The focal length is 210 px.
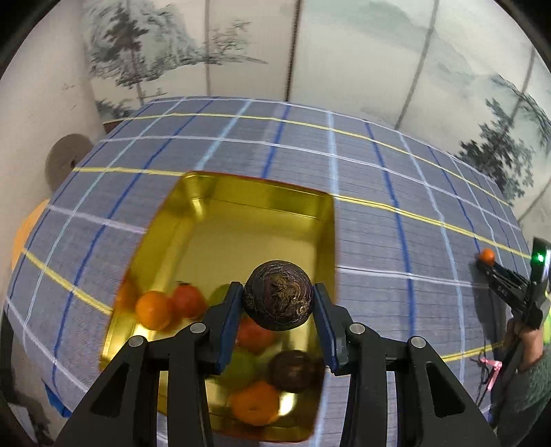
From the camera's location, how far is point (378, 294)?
208 mm

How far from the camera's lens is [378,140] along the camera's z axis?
1.364 feet

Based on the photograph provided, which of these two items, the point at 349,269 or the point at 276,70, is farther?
the point at 276,70

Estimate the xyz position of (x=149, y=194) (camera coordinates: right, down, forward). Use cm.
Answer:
(-18.3, -5.5, 26.4)

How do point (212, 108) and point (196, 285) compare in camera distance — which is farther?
point (212, 108)

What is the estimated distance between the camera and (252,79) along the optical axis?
75.1 centimetres

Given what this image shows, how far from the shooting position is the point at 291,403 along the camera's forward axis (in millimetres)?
141

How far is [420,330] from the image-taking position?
0.599 ft

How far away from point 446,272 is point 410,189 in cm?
16.3

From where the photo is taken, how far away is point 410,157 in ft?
1.29

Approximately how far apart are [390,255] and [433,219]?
14.1 centimetres

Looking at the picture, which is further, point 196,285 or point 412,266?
point 412,266

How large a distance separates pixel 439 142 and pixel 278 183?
0.93 meters

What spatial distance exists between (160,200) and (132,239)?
2.69 inches

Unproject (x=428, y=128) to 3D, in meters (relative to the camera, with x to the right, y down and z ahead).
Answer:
(0.666, -0.455, 0.658)

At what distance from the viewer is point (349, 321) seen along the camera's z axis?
0.08 metres

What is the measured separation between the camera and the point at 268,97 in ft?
2.56

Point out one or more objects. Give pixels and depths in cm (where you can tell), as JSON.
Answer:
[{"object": "open gold tin", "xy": [241, 213], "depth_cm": 25.2}, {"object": "grey roll", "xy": [65, 161]}, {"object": "dark brown round fruit", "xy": [277, 299], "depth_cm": 9.9}]
